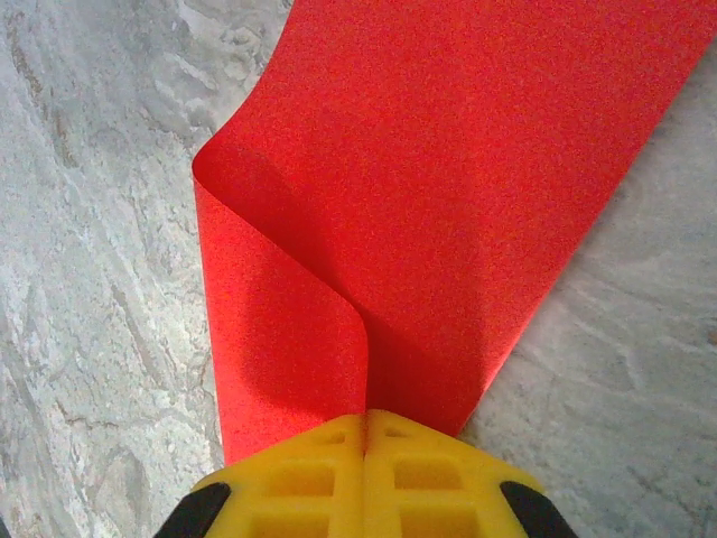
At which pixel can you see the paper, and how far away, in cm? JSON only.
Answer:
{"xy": [448, 191], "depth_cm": 8.9}

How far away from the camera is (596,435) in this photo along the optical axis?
0.07 metres

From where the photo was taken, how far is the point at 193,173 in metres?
0.14

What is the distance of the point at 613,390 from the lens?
73 millimetres

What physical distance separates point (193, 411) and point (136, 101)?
111 mm

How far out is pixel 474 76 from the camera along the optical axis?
8.7 centimetres

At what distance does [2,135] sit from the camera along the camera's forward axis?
0.22m

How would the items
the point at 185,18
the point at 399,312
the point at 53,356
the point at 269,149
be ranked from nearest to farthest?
the point at 399,312 < the point at 269,149 < the point at 185,18 < the point at 53,356

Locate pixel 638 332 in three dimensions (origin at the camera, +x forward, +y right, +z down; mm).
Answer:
(71, 46, 10)

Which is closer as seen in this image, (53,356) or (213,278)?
(213,278)

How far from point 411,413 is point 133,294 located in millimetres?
110

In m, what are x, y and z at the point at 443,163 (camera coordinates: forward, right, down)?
(0.090, 0.017, -0.022)

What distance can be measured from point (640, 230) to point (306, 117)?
3.13 inches

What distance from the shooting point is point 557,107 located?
7.8cm

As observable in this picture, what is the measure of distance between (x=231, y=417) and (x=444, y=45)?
4.21 inches

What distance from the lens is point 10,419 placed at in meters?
0.20

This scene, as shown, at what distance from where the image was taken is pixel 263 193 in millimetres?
120

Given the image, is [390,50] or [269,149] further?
[269,149]
